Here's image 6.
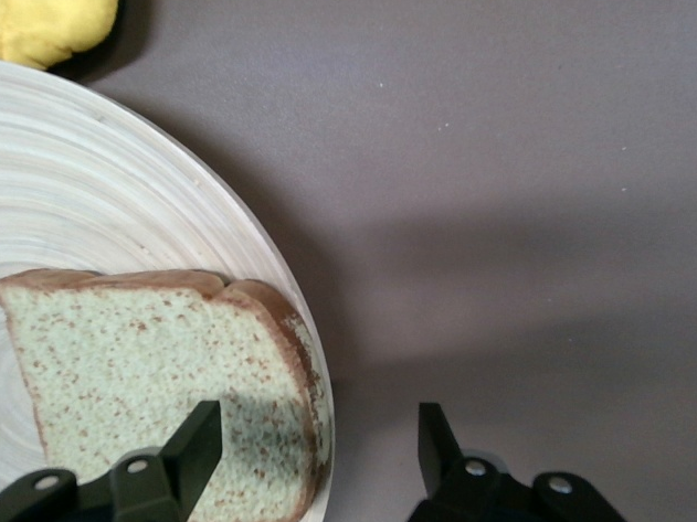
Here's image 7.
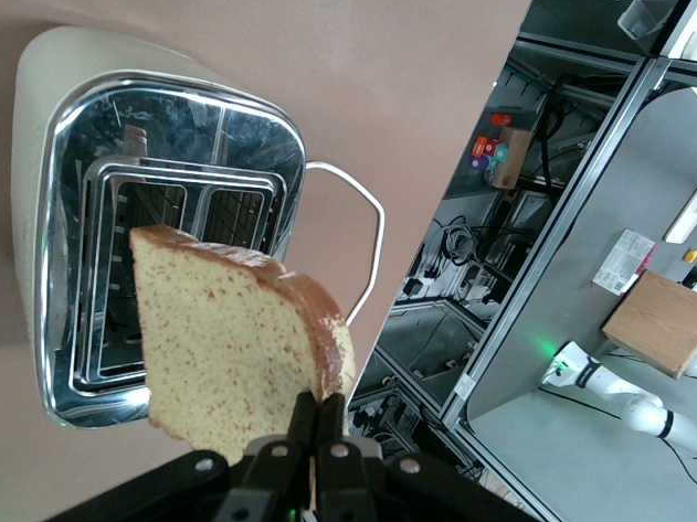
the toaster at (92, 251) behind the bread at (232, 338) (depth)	6 centimetres
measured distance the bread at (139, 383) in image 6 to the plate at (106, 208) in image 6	7 centimetres
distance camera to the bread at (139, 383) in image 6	17 centimetres
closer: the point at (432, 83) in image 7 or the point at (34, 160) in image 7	The point at (34, 160) in image 7
